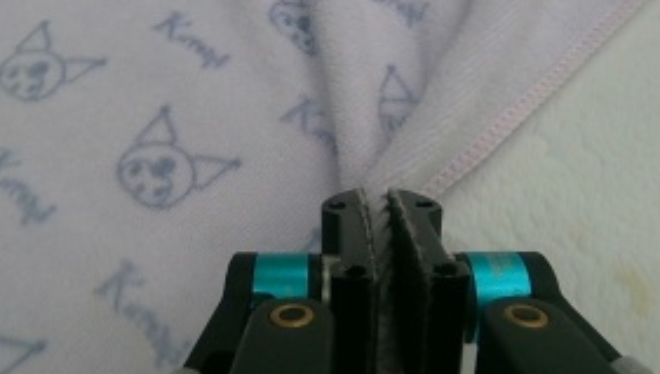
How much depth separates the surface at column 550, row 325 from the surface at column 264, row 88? 77 millimetres.
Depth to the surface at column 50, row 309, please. 114 millimetres.
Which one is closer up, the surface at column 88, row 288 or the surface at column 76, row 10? The surface at column 88, row 288.
